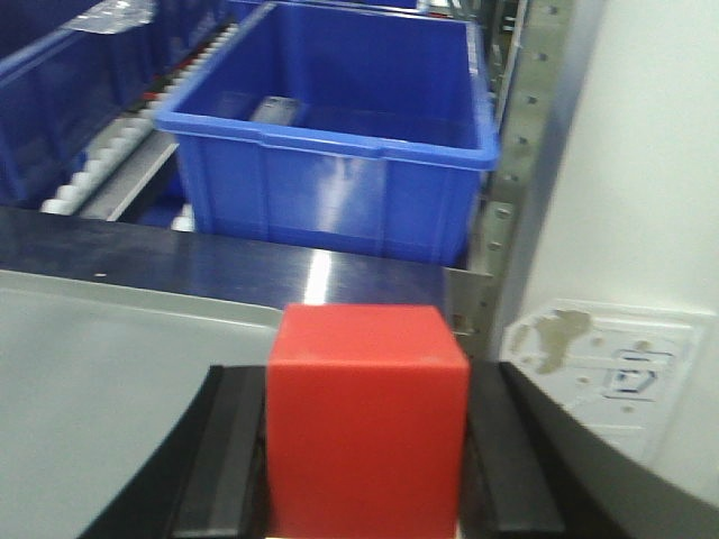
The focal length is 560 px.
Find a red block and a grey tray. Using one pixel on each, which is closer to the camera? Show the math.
Red block: pixel (365, 417), depth ≈ 9.1 cm
Grey tray: pixel (102, 372), depth ≈ 43.1 cm
Compare the depths: 9.1 < 43.1
Closer to the camera: red block
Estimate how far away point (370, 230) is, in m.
0.626
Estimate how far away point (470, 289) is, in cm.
64.1
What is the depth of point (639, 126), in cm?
75.9
